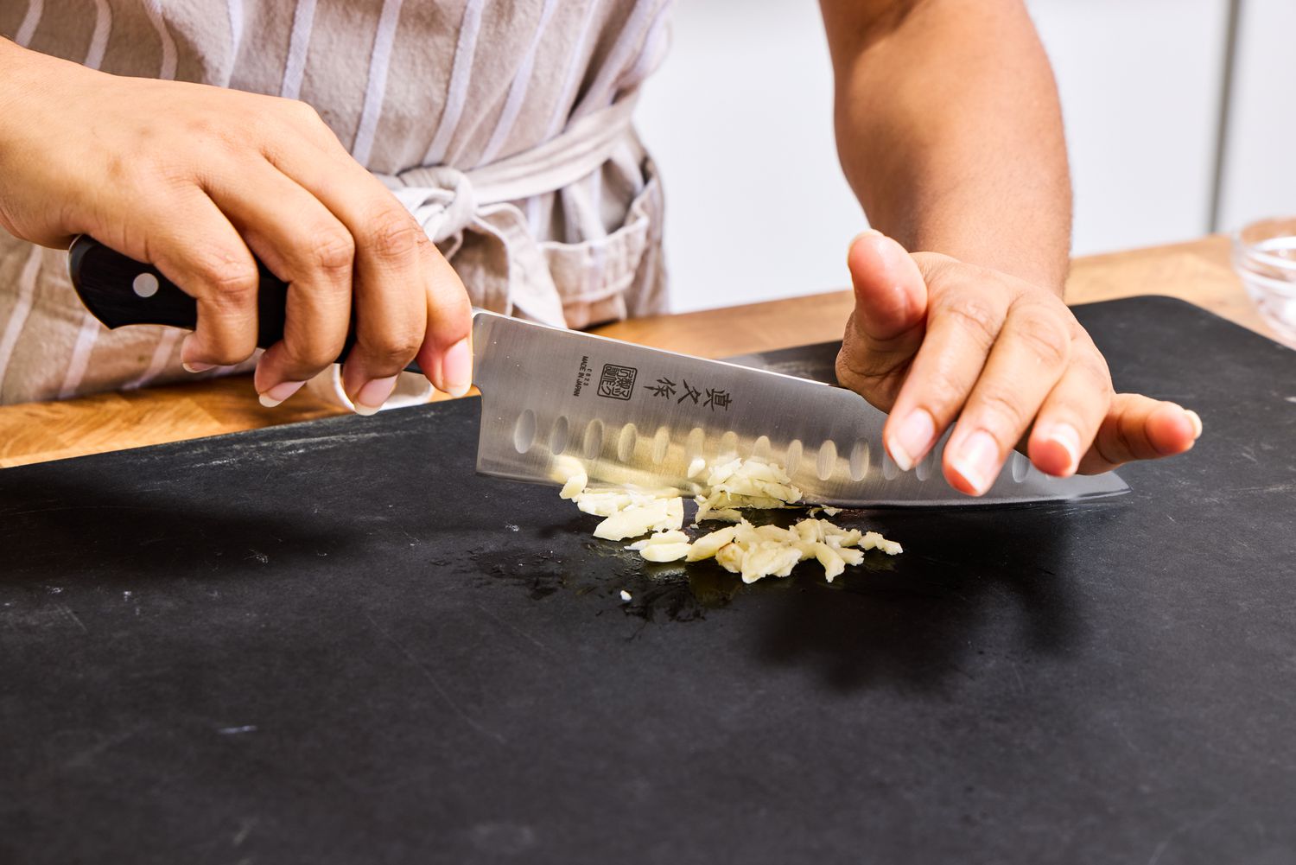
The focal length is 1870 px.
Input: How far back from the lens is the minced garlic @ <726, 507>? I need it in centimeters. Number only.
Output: 54.9
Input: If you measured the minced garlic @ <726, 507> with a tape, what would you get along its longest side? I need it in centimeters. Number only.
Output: 9.8
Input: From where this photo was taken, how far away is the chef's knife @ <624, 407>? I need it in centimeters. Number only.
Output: 54.7
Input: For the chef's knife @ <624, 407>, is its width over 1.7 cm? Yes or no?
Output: yes
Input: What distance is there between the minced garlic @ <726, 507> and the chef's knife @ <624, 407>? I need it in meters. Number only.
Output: 0.042
